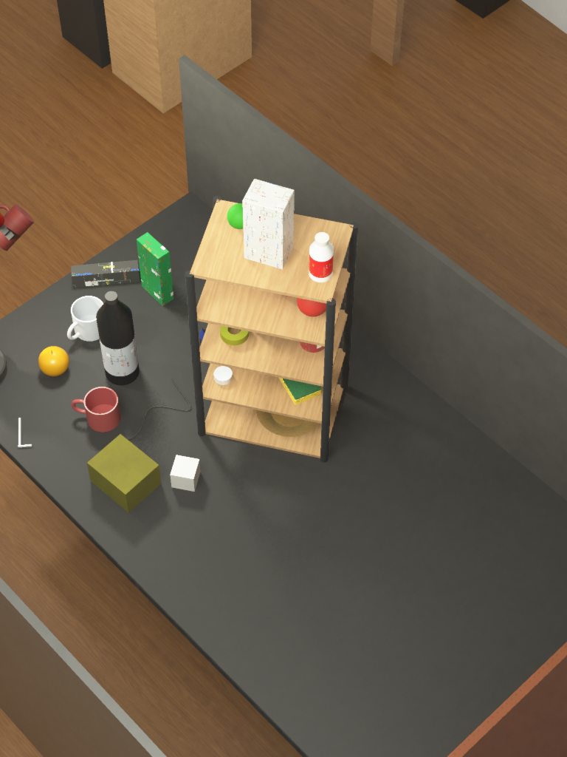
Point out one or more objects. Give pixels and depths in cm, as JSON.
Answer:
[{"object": "ball", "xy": [235, 216], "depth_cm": 324.8}, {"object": "bottle", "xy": [117, 341], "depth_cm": 365.7}]

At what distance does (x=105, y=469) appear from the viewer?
3563 millimetres

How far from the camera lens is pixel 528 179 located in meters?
5.177

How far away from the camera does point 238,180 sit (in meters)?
3.943

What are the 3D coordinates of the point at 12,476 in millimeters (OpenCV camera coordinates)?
(-814, 294, 4473)

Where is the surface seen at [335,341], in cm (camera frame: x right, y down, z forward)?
(12.2, -8.6, 349.6)

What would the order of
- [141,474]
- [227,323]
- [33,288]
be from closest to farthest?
1. [227,323]
2. [141,474]
3. [33,288]

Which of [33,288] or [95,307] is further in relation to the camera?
[33,288]

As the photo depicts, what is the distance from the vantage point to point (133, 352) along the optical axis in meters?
3.733

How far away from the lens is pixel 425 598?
346.1cm

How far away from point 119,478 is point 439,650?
0.850m

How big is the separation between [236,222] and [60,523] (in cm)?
147.0

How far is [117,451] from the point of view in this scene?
3592mm

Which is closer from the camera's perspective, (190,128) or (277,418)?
(277,418)

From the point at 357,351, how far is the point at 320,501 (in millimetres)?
463

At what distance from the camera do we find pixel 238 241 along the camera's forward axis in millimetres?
3270

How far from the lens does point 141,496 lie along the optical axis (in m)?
3.594

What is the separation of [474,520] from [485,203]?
1809 millimetres
